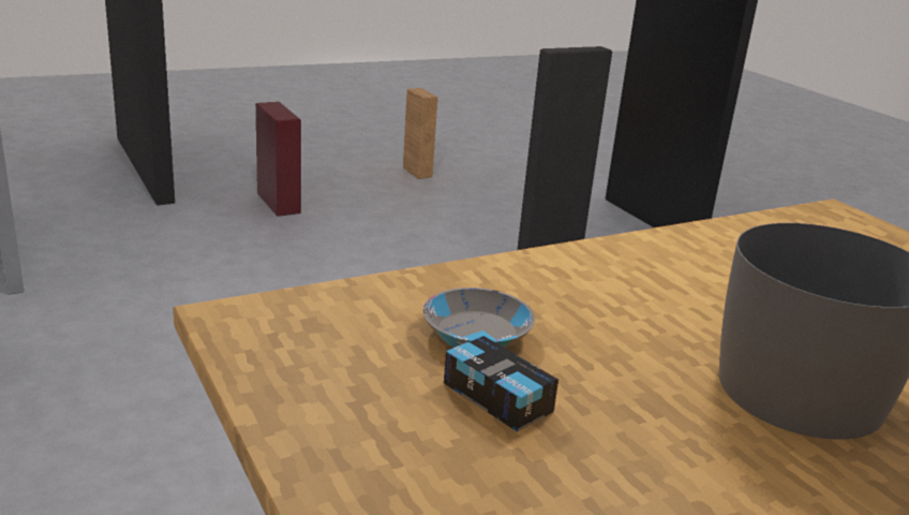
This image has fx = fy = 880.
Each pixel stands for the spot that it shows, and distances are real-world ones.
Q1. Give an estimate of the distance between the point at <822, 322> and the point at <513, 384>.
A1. 11.7in

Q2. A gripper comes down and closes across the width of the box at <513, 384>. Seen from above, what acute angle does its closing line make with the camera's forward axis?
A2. 47 deg

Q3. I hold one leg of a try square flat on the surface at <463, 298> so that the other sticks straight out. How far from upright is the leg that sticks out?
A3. 54 deg

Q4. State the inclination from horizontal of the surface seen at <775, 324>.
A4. 88 deg

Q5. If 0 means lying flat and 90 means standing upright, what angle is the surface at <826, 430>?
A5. 80 deg

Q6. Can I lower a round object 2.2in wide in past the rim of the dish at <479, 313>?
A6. yep

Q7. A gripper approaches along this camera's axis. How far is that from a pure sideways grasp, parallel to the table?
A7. 25 deg

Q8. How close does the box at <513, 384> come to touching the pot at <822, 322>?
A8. 7.6in

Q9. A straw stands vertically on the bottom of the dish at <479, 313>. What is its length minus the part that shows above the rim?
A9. 0.9in

